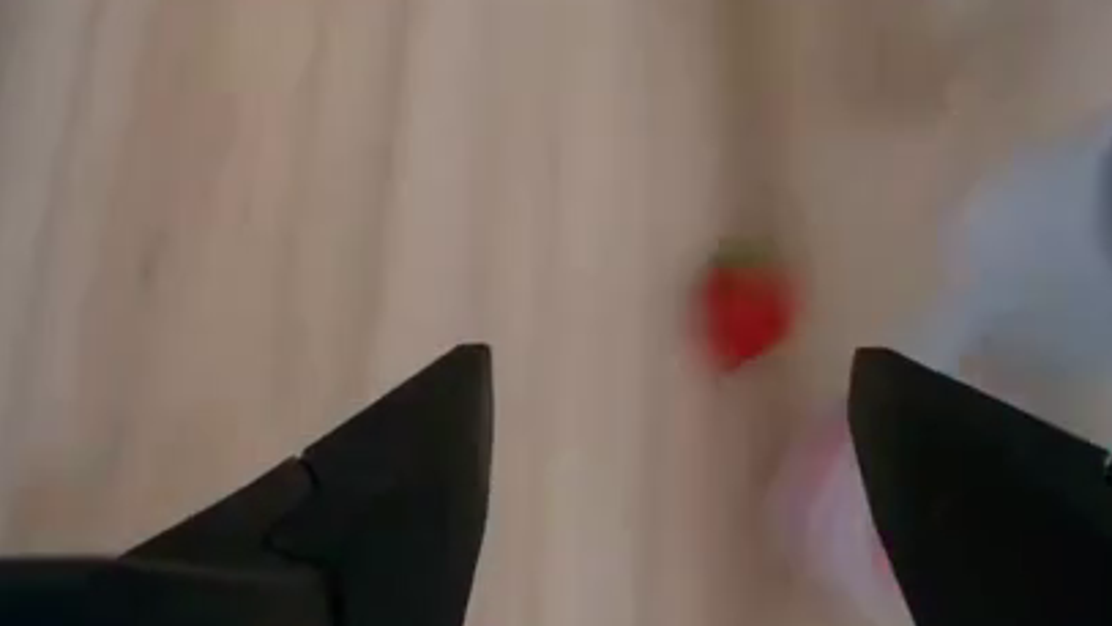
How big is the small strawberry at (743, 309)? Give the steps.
Physical span: about 3.6 cm
Opposite edges: (717, 255), (764, 351)
Span in pixels = sqrt((764 - 717)^2 + (351 - 255)^2) = 107 px
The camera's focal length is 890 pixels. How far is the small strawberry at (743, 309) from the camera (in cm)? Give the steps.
Distance from the camera = focal length * physical span / span in pixels = 890 * 3.6 / 107 = 29.9 cm
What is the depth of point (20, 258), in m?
0.245
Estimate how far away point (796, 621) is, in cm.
28.4
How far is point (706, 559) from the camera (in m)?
0.280
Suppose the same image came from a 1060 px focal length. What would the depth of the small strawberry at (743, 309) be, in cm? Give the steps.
Distance from the camera = focal length * physical span / span in pixels = 1060 * 3.6 / 107 = 35.7 cm
